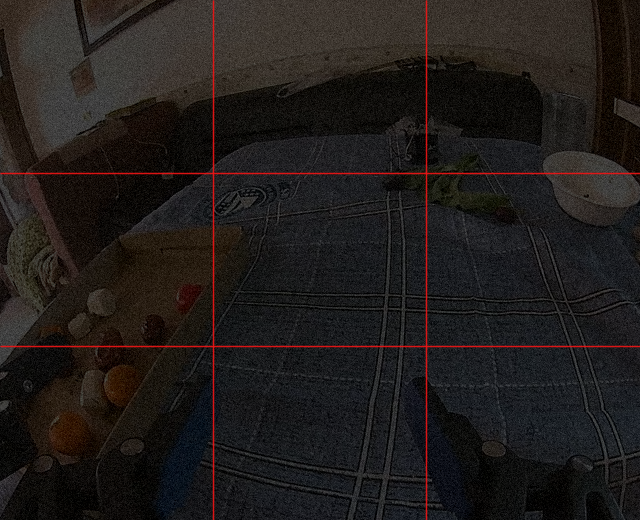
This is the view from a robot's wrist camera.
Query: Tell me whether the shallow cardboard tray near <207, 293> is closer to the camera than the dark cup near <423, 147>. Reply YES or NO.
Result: YES
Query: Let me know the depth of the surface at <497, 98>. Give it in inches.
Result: Maybe 42.8 inches.
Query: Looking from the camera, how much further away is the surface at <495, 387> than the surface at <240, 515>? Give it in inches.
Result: That's about 1.9 inches.
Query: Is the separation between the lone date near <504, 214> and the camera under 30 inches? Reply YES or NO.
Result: YES
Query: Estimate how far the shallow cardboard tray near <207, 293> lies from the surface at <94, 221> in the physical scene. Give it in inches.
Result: Around 58.4 inches.
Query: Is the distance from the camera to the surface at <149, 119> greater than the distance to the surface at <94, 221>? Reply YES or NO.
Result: YES
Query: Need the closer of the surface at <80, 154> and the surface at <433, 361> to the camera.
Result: Should be the surface at <433, 361>.
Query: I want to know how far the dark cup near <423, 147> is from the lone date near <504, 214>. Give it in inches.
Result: approx 8.6 inches
